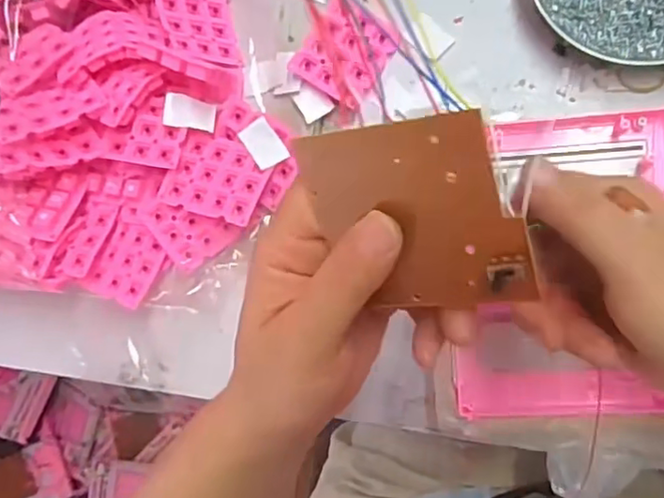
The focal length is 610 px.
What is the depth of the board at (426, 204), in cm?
20.8
